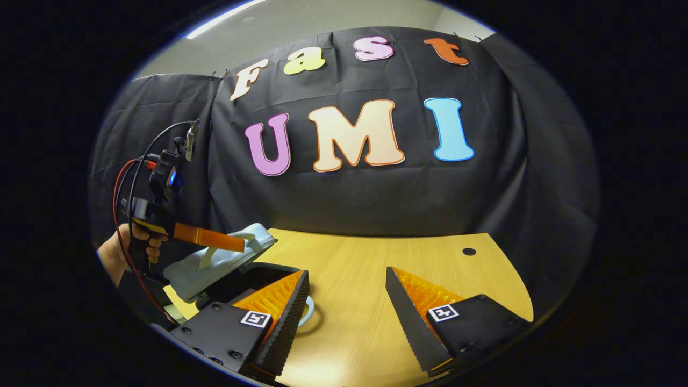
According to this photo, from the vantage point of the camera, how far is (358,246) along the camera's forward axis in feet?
2.37

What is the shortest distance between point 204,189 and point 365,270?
1.09 metres

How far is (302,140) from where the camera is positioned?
2.490 feet

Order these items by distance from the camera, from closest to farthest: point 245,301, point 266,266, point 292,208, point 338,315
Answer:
point 245,301, point 338,315, point 266,266, point 292,208

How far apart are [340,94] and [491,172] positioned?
835mm

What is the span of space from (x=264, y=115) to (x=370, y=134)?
586mm

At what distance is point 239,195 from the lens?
3.063ft

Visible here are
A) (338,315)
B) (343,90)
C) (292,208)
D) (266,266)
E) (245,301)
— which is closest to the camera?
(245,301)

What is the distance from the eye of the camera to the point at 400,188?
0.72 meters

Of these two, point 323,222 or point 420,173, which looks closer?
point 420,173

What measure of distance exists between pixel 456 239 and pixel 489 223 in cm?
23.7

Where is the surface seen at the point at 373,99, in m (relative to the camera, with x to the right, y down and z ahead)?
(0.132, -0.509, 0.658)

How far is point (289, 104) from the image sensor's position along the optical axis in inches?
28.91

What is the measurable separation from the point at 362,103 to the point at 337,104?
11.8cm

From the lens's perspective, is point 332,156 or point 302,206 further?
point 302,206

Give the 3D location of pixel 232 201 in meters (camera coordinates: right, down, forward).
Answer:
(-0.737, 0.023, 0.964)

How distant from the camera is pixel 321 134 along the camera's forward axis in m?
0.74

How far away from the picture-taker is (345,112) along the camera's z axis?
2.282 feet

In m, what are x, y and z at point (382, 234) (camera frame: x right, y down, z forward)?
(0.185, 0.197, 0.789)

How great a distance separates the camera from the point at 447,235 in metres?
0.71

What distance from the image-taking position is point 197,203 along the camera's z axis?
0.79 metres

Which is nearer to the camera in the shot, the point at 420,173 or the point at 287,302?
the point at 287,302

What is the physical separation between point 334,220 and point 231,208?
717 millimetres
